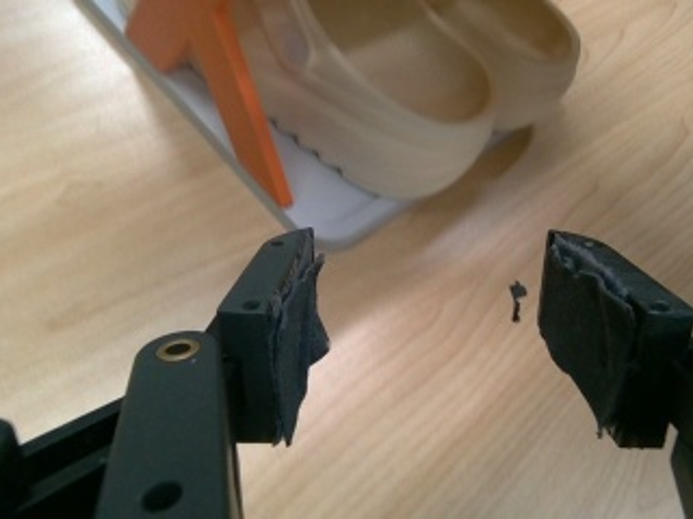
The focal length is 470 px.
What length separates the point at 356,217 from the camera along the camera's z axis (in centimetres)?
24.4

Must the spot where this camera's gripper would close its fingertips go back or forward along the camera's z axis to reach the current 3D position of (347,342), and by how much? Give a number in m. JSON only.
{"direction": "forward", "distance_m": 0.109}

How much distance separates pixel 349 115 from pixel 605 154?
0.684ft

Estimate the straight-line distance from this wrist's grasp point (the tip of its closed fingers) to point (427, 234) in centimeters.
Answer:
15.2

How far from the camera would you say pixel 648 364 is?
0.069 meters

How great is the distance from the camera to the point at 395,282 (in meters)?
0.242

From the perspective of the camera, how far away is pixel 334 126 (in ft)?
0.766

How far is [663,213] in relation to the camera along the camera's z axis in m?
0.304

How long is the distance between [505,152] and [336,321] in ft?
0.551

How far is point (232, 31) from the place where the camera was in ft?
0.632

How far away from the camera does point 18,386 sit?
0.191 meters

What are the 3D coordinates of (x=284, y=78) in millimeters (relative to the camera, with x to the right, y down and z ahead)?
(-29, -88, 230)

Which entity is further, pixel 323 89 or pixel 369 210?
pixel 369 210

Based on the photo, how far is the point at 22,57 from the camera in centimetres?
26.8

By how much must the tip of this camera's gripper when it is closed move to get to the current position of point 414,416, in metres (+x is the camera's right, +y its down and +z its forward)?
(0.012, 0.063, 0.098)

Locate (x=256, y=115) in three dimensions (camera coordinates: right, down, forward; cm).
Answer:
(-3.9, -6.3, 21.1)

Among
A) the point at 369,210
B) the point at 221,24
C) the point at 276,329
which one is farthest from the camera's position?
the point at 369,210

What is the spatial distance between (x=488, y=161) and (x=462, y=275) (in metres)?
0.090

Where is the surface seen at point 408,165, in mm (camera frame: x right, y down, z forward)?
(30, -46, 228)

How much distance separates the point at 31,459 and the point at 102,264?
17.2 centimetres

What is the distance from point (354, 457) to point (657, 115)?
0.355 m

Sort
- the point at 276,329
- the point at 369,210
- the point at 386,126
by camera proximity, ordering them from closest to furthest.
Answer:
the point at 276,329
the point at 386,126
the point at 369,210

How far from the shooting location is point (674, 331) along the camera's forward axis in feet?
0.217

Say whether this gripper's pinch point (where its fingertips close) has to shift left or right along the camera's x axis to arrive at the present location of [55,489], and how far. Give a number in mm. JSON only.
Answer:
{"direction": "left", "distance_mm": 55}

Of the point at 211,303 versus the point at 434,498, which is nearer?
the point at 434,498

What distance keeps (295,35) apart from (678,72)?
370mm

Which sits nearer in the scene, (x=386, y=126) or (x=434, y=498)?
(x=434, y=498)
